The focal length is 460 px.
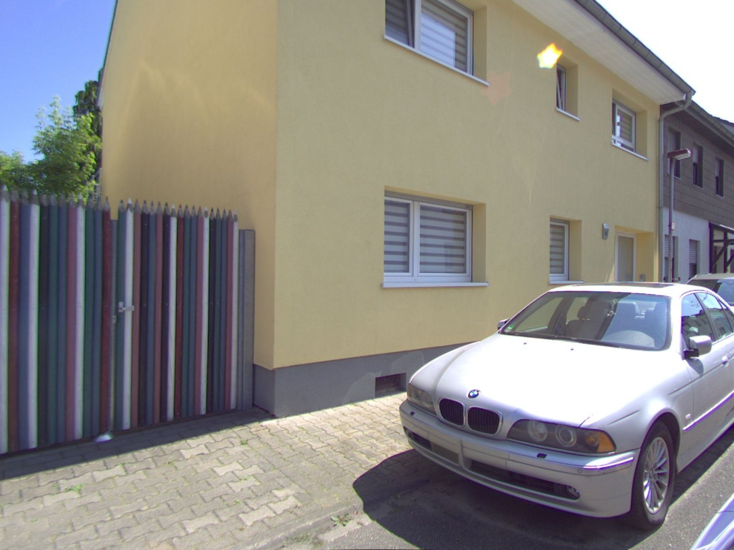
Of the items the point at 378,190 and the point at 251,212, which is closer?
the point at 251,212

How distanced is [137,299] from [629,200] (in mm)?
9809

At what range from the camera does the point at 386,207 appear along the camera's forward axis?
5.90 meters

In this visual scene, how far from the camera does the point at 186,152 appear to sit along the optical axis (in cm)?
674

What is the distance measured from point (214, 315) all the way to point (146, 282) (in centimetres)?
71

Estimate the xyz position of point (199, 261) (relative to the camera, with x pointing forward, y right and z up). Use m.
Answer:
(4.49, -1.62, 0.13)

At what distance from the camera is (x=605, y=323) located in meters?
4.73

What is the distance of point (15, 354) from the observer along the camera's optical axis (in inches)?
143

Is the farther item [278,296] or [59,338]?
[278,296]

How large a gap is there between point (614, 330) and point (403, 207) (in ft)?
9.50

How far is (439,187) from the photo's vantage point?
603cm

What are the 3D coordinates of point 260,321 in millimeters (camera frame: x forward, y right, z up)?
(4787, -1104, -464)

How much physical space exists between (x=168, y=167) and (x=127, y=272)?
3.81m

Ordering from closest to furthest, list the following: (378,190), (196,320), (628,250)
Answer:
(196,320), (378,190), (628,250)

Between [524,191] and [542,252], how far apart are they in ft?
3.59

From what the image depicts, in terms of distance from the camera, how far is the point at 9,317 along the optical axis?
360 cm

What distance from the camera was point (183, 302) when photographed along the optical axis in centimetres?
442

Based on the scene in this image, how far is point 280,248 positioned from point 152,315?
1.31m

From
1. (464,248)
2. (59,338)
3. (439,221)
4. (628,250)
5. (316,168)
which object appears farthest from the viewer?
(628,250)

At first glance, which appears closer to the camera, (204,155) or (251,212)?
(251,212)

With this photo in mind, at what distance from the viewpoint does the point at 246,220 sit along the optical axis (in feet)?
16.8

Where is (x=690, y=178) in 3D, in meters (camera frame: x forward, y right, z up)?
(12.69, 9.25, 2.67)

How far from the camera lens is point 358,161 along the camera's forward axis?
17.0 feet
